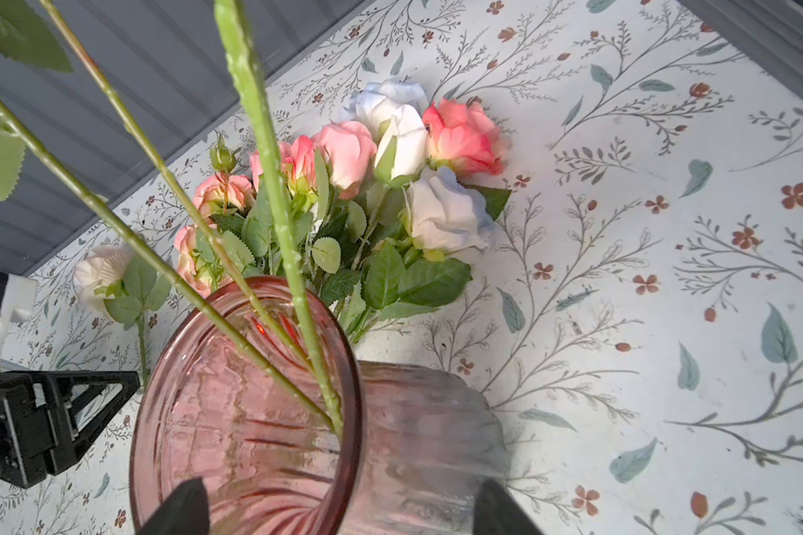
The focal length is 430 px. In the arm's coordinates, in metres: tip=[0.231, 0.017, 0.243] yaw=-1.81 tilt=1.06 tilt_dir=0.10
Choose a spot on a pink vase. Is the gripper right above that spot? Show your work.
Pink vase: pixel (385, 483)
Spot straight below the gripper: (523, 505)
Error right in the image ≈ -0.031 m
Error up in the image ≈ 0.008 m
Image right, in the arm's axes = (cos(yaw), sin(yaw)) = (cos(-1.81), sin(-1.81)) = (-0.237, -0.972)
Image up, in the arm's axes = (-sin(yaw), cos(yaw)) = (0.972, -0.237)
Move = error right × image right + error up × image up = -0.031 × (-0.237, -0.972) + 0.008 × (0.972, -0.237) = (0.015, 0.028) m
Goal = tip + move = (0.231, 0.017) + (0.015, 0.028) = (0.246, 0.045) m
Length of the move = √(0.015² + 0.028²) = 0.032 m
Lined up (within 0.02 m)? 0.032 ≥ 0.02, so no
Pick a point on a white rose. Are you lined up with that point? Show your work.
White rose: pixel (449, 221)
Spot straight below the gripper: (523, 505)
Error right in the image ≈ -0.008 m
Error up in the image ≈ 0.170 m
Image right, in the arm's axes = (cos(yaw), sin(yaw)) = (cos(-1.81), sin(-1.81)) = (-0.237, -0.972)
Image up, in the arm's axes = (-sin(yaw), cos(yaw)) = (0.972, -0.237)
Move = error right × image right + error up × image up = -0.008 × (-0.237, -0.972) + 0.170 × (0.972, -0.237) = (0.167, -0.033) m
Goal = tip + move = (0.231, 0.017) + (0.167, -0.033) = (0.398, -0.016) m
Length of the move = √(0.167² + (-0.033)²) = 0.170 m
Lined up (within 0.02 m)? 0.170 ≥ 0.02, so no
